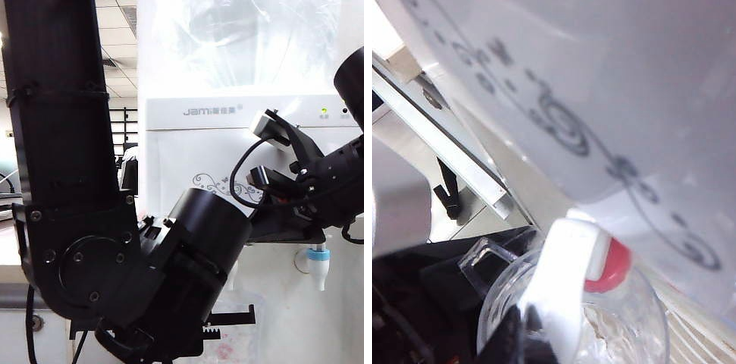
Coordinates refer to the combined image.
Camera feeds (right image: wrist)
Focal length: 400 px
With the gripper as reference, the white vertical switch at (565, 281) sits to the right.
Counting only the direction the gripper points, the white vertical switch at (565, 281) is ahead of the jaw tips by 0.7 centimetres.
